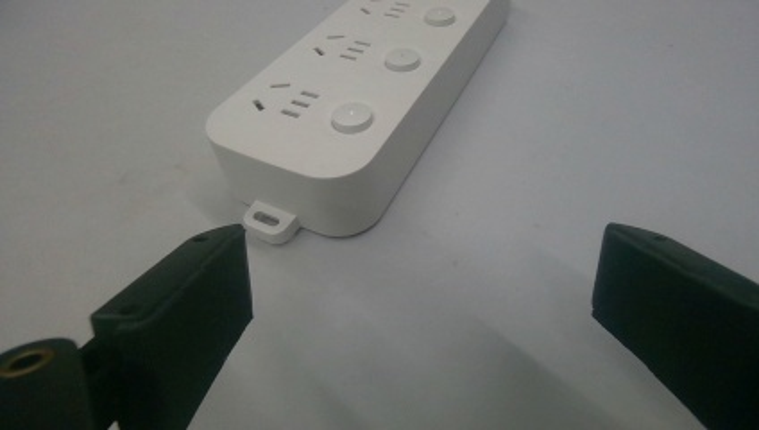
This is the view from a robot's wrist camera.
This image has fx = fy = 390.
Any idea how wide the round button near (x=351, y=115) is?
1.4 cm
need distance the round button near (x=351, y=115) to the power strip near (x=323, y=129)
1.1 cm
